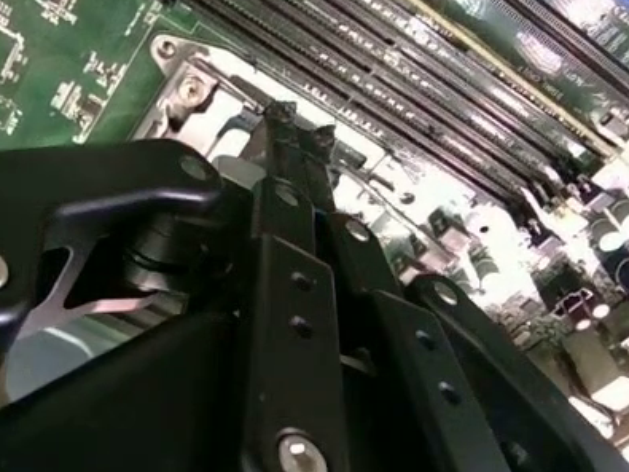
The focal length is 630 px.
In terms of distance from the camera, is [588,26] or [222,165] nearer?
[222,165]

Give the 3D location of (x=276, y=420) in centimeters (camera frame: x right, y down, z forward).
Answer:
(-0.4, 1.9, 6.7)

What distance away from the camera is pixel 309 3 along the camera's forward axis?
0.17 meters

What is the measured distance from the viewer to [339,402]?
0.07 metres

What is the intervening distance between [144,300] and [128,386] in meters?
0.04

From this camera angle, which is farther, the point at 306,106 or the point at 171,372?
the point at 306,106

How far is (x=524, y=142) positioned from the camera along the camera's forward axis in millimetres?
204

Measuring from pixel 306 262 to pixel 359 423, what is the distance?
25 millimetres

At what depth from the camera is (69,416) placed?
2.47 inches

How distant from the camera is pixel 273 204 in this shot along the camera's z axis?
113 millimetres

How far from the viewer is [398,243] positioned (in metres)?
0.23

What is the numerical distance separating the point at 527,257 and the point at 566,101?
2.41 inches

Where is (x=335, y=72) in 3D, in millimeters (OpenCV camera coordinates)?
(6, -49, 188)

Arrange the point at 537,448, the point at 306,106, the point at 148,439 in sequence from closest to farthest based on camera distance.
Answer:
the point at 148,439
the point at 537,448
the point at 306,106

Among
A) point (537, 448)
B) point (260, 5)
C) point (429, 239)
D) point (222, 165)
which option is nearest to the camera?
point (537, 448)

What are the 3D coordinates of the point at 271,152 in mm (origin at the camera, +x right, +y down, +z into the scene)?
(-10, -19, 140)

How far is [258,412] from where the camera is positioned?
67 millimetres

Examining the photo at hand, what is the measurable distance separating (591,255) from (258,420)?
205mm

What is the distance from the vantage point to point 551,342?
267 mm

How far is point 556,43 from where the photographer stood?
0.18m

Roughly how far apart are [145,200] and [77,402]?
0.135 ft

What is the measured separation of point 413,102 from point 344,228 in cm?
8.4
